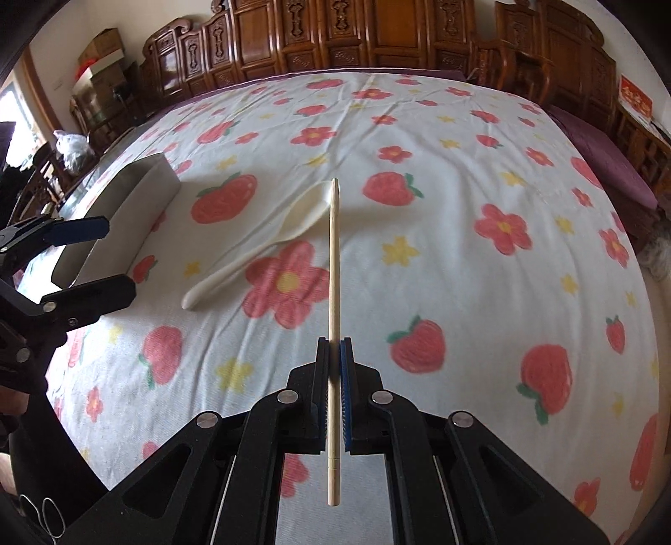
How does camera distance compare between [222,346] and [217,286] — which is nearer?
[222,346]

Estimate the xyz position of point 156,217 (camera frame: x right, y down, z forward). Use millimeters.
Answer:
(-213, -78, 249)

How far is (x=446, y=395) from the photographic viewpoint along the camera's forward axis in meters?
0.128

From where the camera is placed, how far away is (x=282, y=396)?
7.8 centimetres

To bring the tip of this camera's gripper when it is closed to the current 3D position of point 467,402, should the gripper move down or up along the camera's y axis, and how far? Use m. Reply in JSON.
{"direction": "down", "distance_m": 0.032}

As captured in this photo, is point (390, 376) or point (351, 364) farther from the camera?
point (390, 376)

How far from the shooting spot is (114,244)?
0.194m

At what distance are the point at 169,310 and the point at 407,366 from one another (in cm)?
18.7

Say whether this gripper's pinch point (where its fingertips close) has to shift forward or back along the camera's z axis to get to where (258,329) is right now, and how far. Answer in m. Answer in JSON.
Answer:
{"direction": "forward", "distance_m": 0.036}

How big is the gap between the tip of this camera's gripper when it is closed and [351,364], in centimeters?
3.2

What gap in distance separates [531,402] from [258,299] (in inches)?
7.78

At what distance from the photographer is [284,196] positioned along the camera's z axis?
0.230 m

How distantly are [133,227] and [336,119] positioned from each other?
29.4cm

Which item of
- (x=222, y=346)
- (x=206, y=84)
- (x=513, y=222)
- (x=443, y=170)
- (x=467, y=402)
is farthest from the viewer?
(x=206, y=84)

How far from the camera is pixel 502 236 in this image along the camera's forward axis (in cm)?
17.7

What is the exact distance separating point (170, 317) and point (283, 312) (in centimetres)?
10.1

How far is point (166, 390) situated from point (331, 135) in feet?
1.040

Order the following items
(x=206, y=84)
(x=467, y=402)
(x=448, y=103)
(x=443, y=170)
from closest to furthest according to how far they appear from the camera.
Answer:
(x=467, y=402) < (x=443, y=170) < (x=448, y=103) < (x=206, y=84)

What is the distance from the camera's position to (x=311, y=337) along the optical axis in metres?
0.158

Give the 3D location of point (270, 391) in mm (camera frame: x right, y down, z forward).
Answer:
(-38, 65, 143)

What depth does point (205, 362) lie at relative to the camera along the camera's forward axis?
15.7 centimetres

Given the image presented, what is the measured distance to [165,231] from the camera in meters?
0.238

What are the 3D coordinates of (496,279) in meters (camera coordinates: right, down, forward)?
(0.116, -0.003, 0.159)

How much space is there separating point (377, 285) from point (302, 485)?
135mm

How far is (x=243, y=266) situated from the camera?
0.192 metres

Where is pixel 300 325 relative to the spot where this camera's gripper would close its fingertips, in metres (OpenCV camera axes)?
(-0.023, -0.009, 0.034)

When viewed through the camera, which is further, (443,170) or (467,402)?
(443,170)
